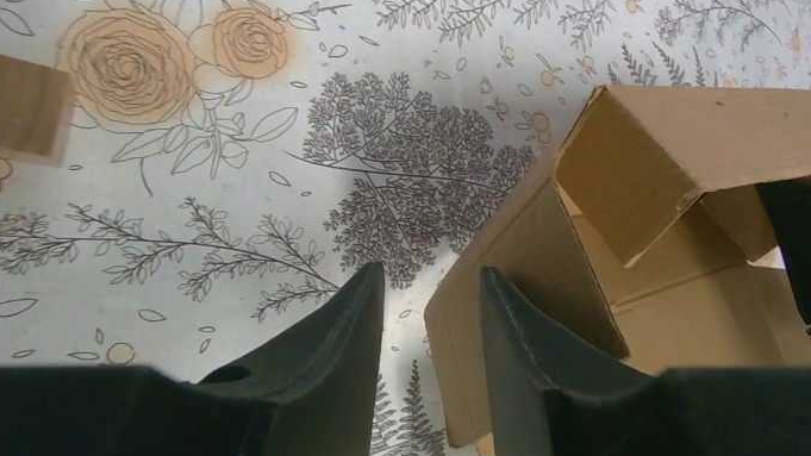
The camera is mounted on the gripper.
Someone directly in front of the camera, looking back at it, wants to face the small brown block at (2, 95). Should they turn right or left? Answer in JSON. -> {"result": "right"}
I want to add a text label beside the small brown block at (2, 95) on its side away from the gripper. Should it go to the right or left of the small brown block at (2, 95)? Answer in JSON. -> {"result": "left"}
